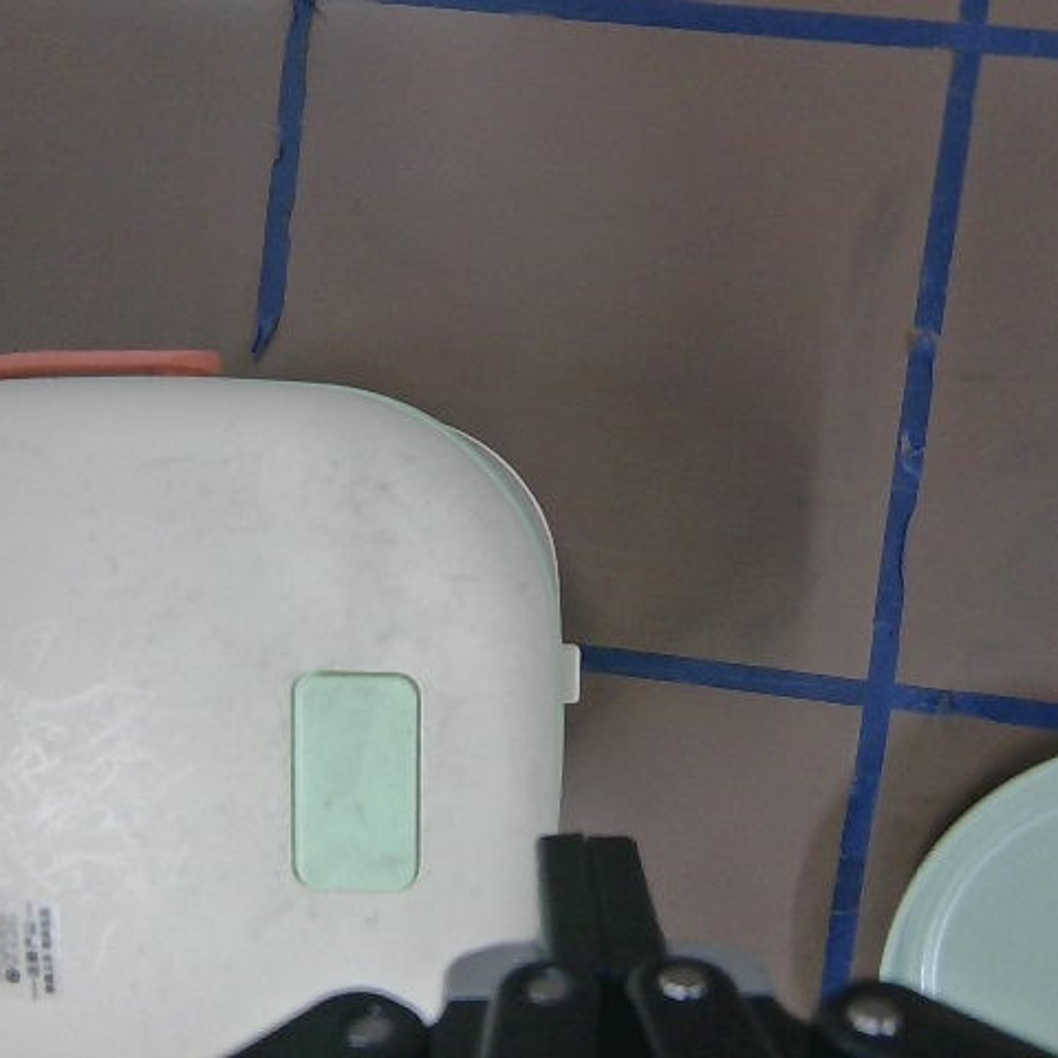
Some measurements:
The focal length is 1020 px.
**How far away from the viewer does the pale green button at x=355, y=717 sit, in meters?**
0.203 meters.

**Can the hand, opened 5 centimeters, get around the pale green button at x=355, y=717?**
Yes.

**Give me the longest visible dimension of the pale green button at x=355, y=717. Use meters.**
0.044 meters.

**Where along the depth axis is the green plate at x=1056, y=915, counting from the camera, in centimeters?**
37.2 centimeters.

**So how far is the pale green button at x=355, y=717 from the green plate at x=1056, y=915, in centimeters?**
30.4 centimeters.

